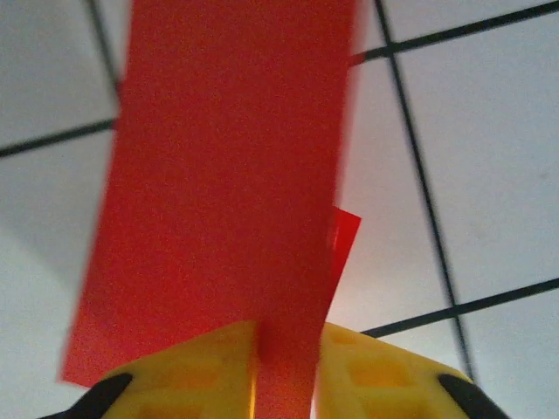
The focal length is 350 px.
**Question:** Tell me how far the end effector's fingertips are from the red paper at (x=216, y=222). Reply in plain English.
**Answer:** The gap from the gripper tips to the red paper at (x=216, y=222) is around 48 mm.

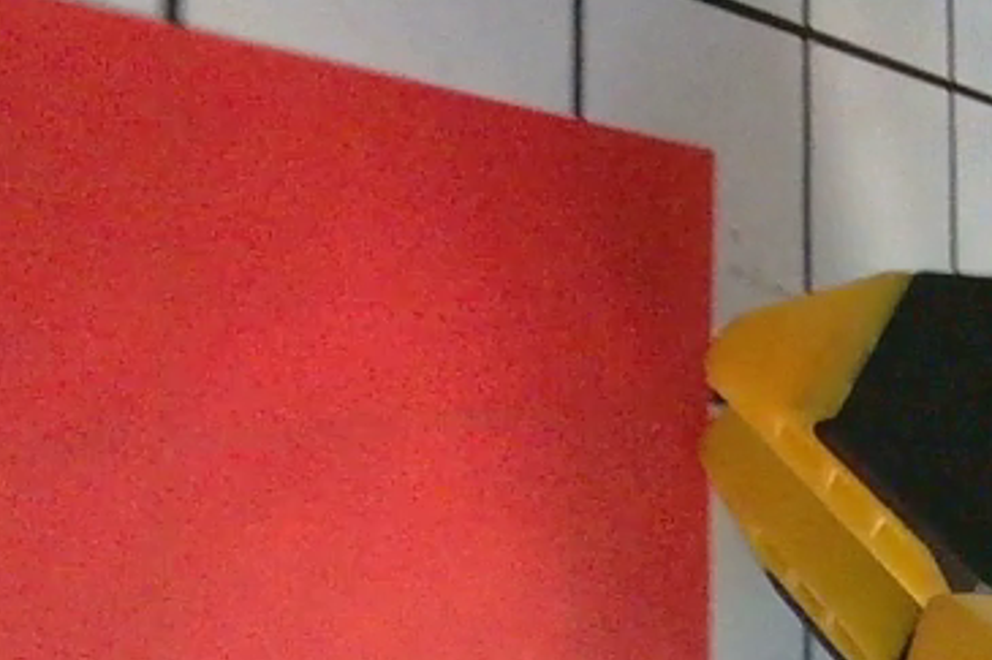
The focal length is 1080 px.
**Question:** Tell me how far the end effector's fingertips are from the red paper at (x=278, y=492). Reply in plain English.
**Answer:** The gap from the gripper tips to the red paper at (x=278, y=492) is around 89 mm.

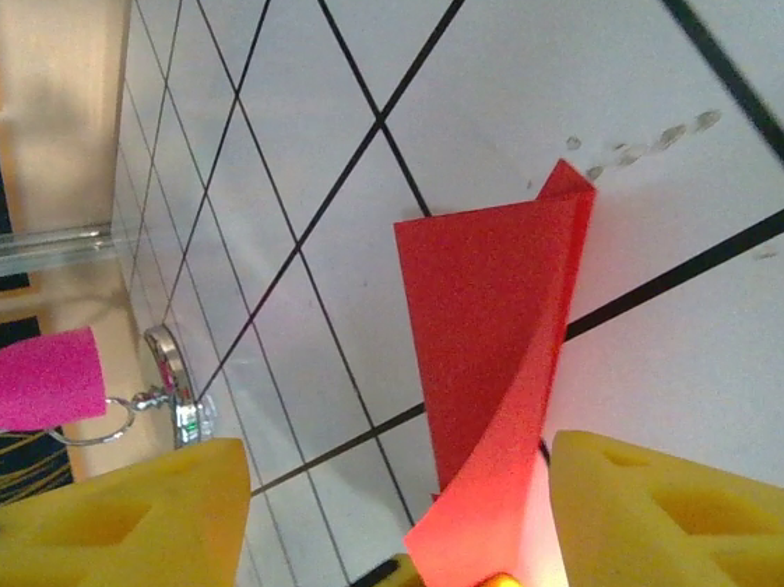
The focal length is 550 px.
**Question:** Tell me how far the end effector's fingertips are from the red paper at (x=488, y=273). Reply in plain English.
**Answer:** The gap from the gripper tips to the red paper at (x=488, y=273) is around 91 mm.

